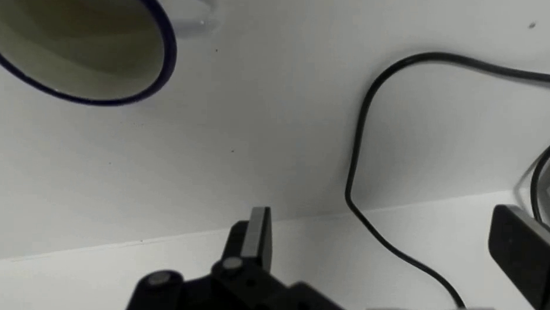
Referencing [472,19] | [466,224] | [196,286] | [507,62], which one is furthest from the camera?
[466,224]

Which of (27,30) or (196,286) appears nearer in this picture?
(196,286)

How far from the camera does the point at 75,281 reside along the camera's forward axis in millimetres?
540

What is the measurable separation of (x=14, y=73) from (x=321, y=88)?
21.8 centimetres

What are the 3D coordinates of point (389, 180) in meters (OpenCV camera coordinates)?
(0.134, 0.029, 0.461)

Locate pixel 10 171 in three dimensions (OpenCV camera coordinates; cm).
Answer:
(-26.5, 1.7, 42.3)

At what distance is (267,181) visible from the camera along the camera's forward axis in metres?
0.455

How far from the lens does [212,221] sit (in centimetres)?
52.0

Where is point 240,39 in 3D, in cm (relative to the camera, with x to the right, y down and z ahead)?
(-2.5, -8.6, 30.7)

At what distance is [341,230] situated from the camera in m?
0.507

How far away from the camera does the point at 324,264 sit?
48.7 centimetres

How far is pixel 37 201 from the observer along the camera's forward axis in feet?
1.534

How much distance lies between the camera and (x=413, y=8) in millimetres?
290

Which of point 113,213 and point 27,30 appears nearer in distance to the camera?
point 27,30

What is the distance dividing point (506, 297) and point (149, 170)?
0.410 m

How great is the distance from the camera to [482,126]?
0.392 m

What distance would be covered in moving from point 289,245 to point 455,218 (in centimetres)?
21.0

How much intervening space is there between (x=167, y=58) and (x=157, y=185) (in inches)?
9.80

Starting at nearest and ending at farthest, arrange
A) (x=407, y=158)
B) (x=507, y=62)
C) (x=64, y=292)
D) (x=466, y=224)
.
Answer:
1. (x=507, y=62)
2. (x=407, y=158)
3. (x=466, y=224)
4. (x=64, y=292)

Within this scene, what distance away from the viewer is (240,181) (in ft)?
1.485

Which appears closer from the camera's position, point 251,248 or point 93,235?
point 251,248

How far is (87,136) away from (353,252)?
31.9 cm

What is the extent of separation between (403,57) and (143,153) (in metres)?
0.260
